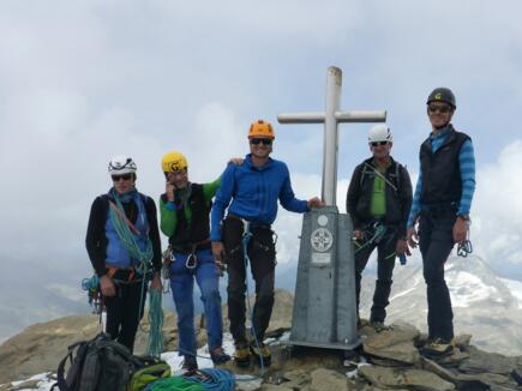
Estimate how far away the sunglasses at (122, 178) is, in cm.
402.0
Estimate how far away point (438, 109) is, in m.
3.906
